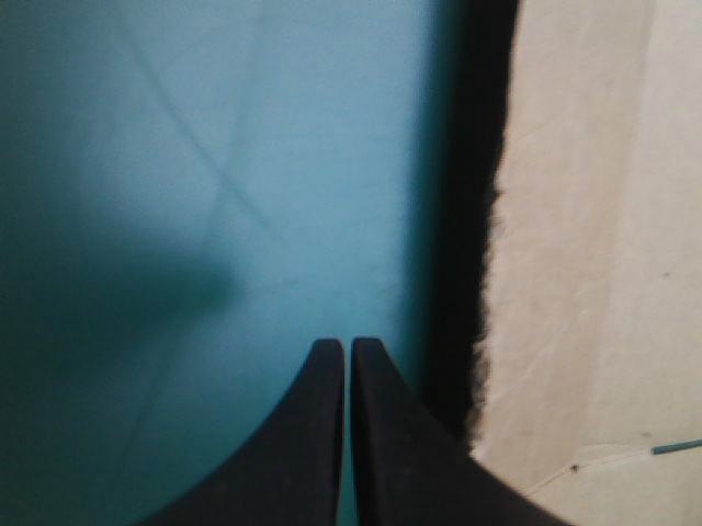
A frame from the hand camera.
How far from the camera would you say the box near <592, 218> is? About 22.4 cm.
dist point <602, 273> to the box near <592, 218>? About 2.6 cm.
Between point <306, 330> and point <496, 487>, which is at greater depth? Point <306, 330>.
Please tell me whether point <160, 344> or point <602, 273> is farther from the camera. Point <602, 273>.
